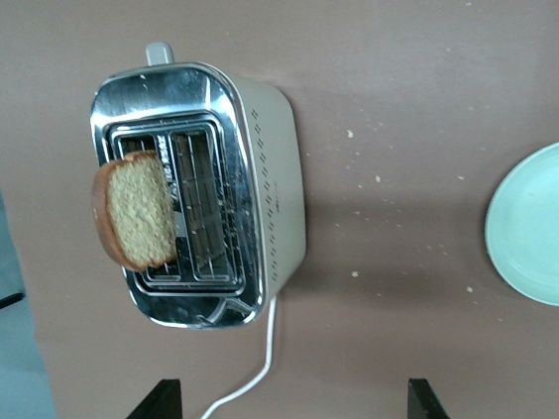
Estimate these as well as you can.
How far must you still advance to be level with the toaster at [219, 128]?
6.8 in.

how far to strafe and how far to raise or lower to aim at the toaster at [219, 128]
Left: 3.0 in and up: 5.7 in.

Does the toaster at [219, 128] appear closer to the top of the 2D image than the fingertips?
Yes.

